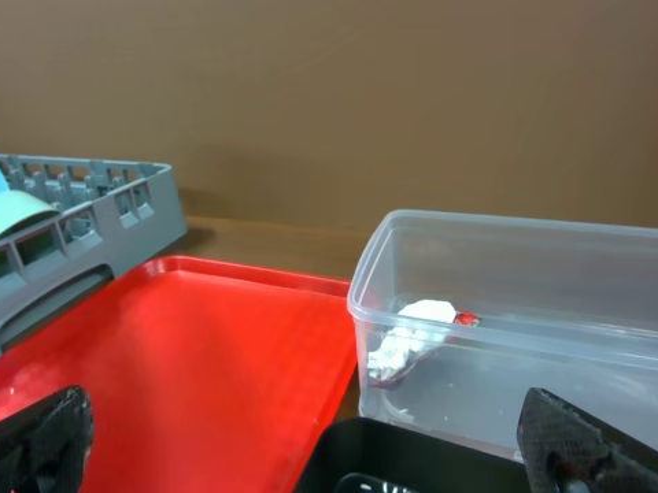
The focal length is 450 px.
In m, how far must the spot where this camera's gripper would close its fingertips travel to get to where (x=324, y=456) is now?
0.196

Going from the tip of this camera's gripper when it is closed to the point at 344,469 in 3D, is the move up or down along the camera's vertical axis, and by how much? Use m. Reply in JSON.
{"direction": "down", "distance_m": 0.106}

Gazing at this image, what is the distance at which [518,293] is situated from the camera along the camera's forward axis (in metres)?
0.427

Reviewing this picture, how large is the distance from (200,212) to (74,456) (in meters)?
0.659

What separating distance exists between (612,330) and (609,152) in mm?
223

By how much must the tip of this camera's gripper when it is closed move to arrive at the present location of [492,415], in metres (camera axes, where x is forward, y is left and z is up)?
(0.189, -0.108, -0.072)

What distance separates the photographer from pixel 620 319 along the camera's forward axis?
0.412 metres

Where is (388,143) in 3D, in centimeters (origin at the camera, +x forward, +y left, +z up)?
(58.7, -7.7, 13.6)

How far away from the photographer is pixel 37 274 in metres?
0.427

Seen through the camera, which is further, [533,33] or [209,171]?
[209,171]

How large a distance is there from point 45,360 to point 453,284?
0.387m

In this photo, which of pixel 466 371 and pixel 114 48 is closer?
pixel 466 371

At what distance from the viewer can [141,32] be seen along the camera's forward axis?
0.615m

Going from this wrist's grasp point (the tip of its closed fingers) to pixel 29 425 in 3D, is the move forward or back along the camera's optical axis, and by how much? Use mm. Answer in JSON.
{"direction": "back", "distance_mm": 23}

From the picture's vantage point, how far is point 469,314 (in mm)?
443

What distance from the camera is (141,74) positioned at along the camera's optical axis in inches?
25.32

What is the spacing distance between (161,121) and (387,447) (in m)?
0.582

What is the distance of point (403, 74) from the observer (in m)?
0.547

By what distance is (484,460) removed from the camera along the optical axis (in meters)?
0.254

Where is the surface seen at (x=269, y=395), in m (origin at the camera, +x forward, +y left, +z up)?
(0.352, 0.048, -0.118)

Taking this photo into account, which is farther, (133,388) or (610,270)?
(610,270)

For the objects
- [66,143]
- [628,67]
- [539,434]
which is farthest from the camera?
[66,143]

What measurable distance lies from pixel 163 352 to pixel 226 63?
1.320 ft

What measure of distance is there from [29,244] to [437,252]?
0.400 metres

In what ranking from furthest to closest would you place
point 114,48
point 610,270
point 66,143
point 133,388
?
point 66,143 > point 114,48 > point 610,270 > point 133,388

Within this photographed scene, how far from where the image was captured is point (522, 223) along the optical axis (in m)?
0.399

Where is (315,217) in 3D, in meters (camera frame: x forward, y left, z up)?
(0.663, 0.020, 0.044)
